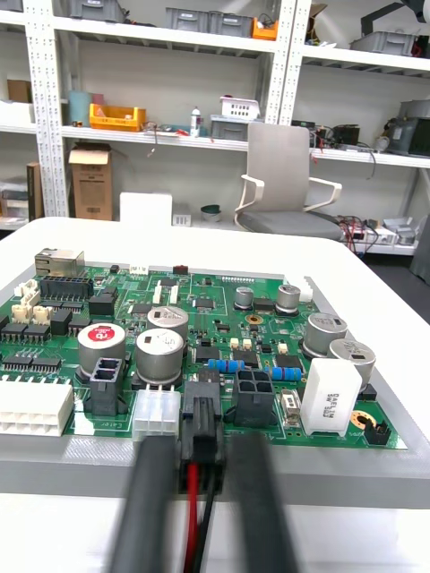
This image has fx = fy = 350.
I need to know: is the white connector @ [159, 414] nearer the camera than the point at [317, 81] is? Write 1 for yes and 0 for no. 1
How far are the point at [228, 217] and the white connector @ [159, 414] from each other? 9.5 ft
Now find how far the point at [294, 282] is from the point at [219, 131]. 7.5 ft
Estimate the distance from the camera to the point at [394, 141]. 8.8 ft
